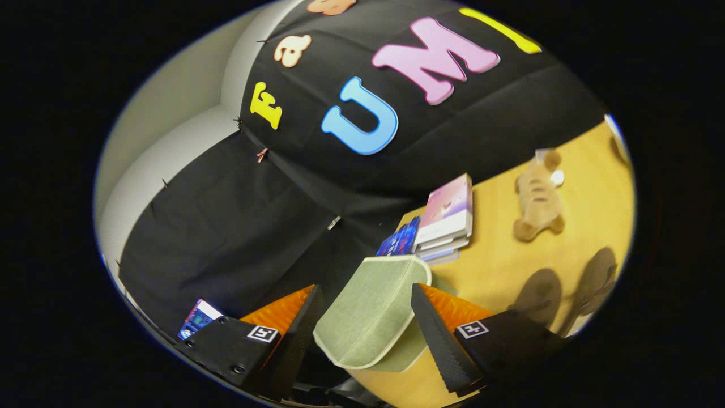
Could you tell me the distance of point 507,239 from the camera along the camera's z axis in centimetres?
32.8

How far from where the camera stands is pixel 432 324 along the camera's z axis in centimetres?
8.4

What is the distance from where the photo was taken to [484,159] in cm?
54.9

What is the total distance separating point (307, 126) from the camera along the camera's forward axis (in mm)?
837

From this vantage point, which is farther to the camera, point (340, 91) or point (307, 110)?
point (307, 110)

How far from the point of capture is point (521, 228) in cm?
26.9

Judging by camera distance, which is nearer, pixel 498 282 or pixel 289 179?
pixel 498 282

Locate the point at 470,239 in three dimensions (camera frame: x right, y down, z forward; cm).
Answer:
(27.4, 8.5, 43.3)

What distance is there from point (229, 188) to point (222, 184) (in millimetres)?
71

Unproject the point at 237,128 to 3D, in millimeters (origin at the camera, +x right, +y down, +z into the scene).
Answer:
(-1096, -795, 1131)

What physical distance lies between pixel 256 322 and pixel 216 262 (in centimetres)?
102.3

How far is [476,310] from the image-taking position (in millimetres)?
85

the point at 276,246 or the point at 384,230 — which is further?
the point at 384,230

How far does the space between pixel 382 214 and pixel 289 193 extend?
615mm

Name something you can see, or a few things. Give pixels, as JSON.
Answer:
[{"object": "box", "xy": [371, 309]}]

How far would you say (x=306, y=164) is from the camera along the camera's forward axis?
1080 mm

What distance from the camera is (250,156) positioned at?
3.613 ft

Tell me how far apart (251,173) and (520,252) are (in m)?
1.40
